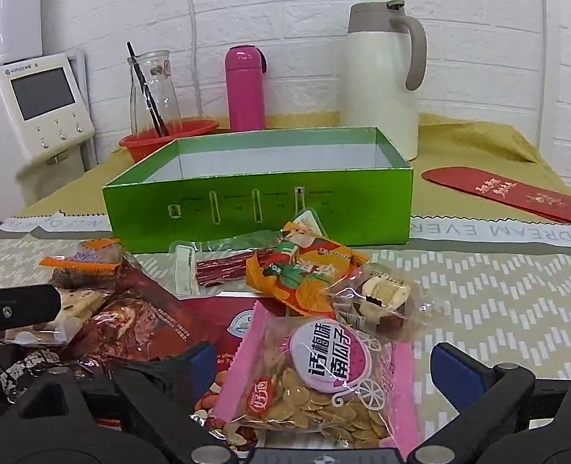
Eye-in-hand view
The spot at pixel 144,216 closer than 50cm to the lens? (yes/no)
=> yes
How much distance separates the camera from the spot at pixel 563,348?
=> 18.5cm
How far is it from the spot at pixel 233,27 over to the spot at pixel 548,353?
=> 71.7cm
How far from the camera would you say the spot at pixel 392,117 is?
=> 55.1cm
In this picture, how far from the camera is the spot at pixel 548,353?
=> 18.5cm
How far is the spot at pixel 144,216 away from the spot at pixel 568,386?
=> 33.6cm
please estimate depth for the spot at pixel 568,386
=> 6.8cm
